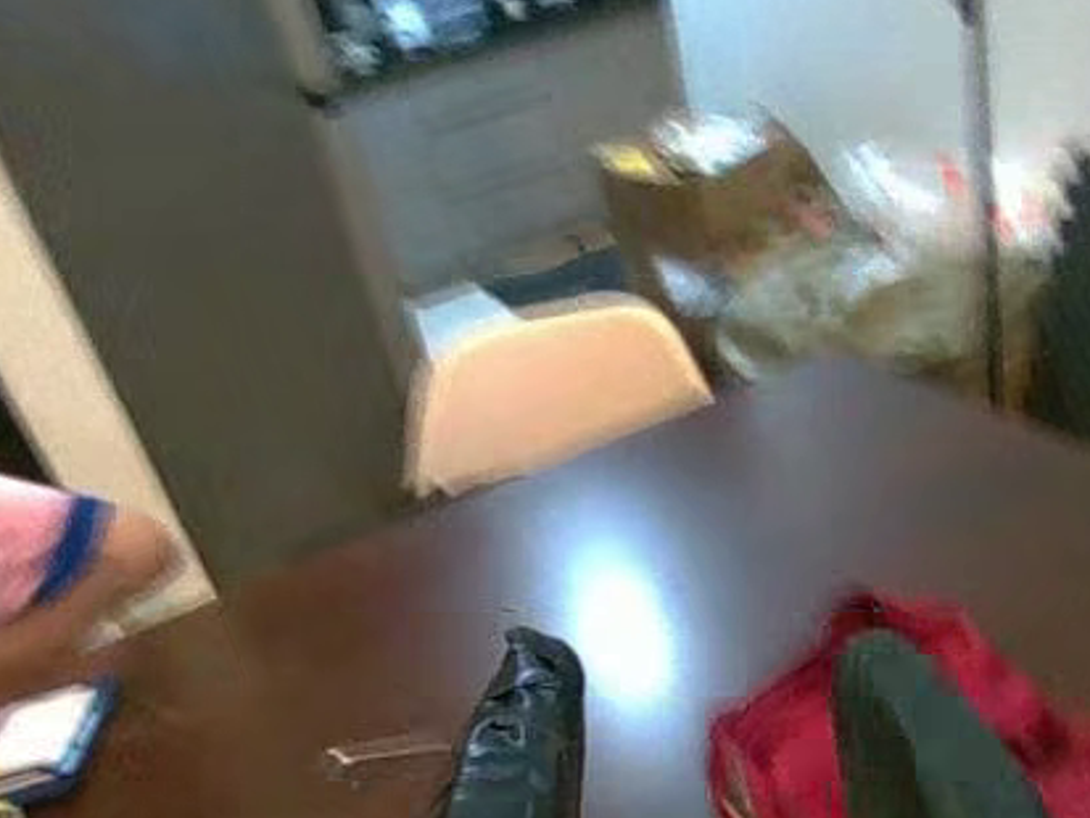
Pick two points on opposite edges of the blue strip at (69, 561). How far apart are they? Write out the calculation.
True span ≈ 7.4 cm
Edges: (55, 597), (95, 500)
Span in the image = √((95 − 55)² + (597 − 500)²) = 105 px
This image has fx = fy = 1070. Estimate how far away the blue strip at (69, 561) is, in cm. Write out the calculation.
Depth = focal length × true span ÷ span in the image = 1070 × 7.4 ÷ 105 = 75.4 cm
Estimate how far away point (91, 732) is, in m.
0.554
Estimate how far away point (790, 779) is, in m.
0.356
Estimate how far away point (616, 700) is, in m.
0.478
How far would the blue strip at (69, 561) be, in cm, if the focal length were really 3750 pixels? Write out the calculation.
Depth = focal length × true span ÷ span in the image = 3750 × 7.4 ÷ 105 = 264.3 cm
